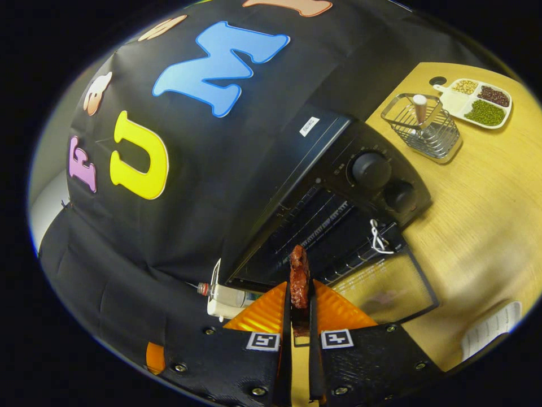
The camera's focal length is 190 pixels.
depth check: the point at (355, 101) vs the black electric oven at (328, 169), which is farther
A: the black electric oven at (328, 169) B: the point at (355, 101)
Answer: B
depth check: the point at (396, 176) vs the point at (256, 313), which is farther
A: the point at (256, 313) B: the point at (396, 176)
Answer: B
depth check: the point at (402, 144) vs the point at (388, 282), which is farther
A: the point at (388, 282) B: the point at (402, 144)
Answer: B
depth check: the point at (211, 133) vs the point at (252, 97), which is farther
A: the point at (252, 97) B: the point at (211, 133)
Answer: B
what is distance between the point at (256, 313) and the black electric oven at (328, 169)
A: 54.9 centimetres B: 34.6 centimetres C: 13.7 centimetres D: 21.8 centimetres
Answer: C
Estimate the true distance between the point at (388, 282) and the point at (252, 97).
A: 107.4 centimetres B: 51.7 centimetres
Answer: B
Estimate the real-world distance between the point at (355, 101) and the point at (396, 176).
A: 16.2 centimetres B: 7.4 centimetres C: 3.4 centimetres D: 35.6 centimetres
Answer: D
